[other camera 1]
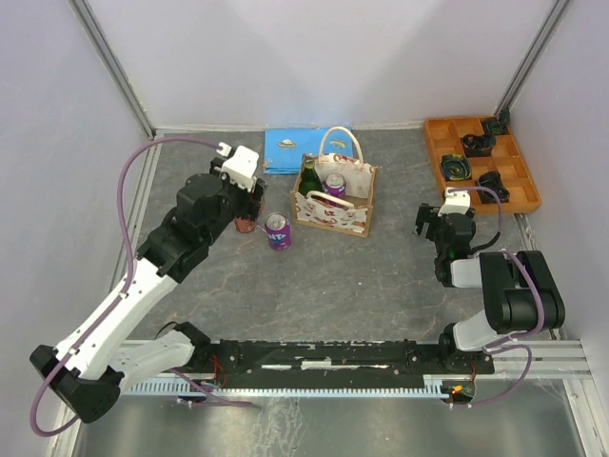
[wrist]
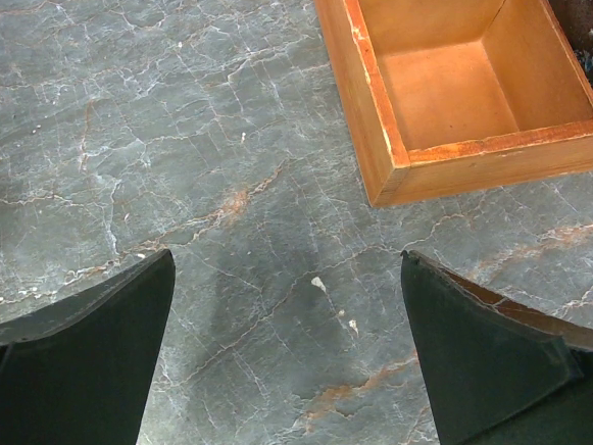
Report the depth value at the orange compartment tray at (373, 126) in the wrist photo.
169 millimeters
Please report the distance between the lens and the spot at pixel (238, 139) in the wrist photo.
209 millimeters
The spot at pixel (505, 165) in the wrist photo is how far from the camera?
174 millimeters
